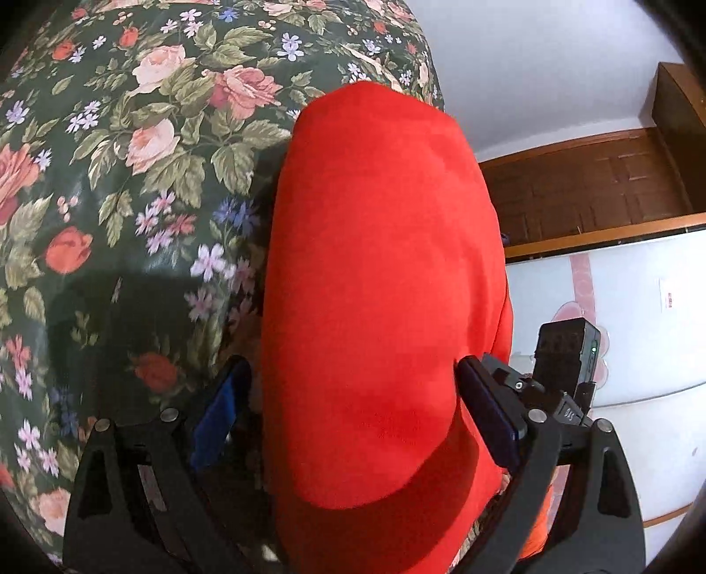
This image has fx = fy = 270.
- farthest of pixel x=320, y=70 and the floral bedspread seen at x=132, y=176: pixel x=320, y=70
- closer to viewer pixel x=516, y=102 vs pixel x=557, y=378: pixel x=557, y=378
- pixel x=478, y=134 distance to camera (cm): 164.4
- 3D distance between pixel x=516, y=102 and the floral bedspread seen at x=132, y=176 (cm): 197.6
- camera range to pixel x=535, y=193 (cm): 152.7
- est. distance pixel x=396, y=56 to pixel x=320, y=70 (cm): 20.0
